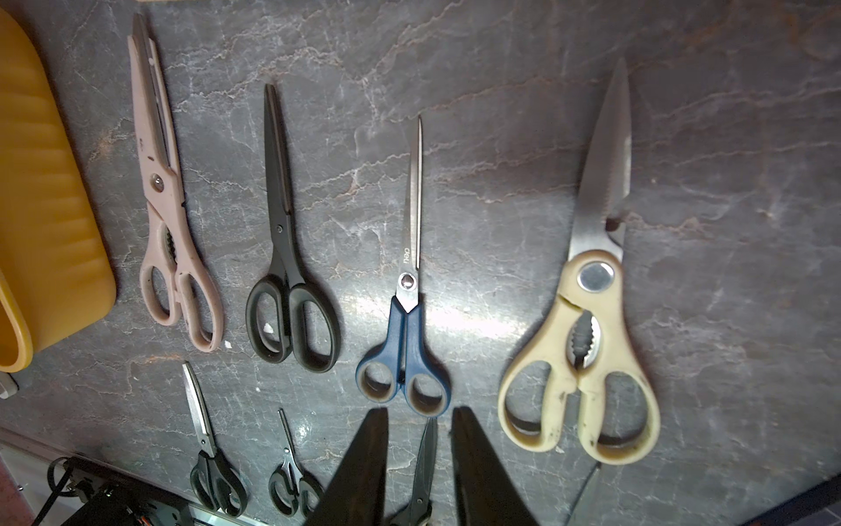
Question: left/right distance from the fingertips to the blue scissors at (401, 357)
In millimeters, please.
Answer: Left: 10 millimeters

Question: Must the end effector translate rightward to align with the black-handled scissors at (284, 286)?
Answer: No

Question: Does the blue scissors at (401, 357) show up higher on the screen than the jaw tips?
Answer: Yes

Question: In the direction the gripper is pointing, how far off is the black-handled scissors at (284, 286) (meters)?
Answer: Approx. 0.110 meters

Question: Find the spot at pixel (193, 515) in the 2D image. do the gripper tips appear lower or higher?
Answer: Higher

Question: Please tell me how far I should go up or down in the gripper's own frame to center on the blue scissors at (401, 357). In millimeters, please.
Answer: Down: 54 millimeters

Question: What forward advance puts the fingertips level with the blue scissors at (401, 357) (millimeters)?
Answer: Approx. 86 millimeters

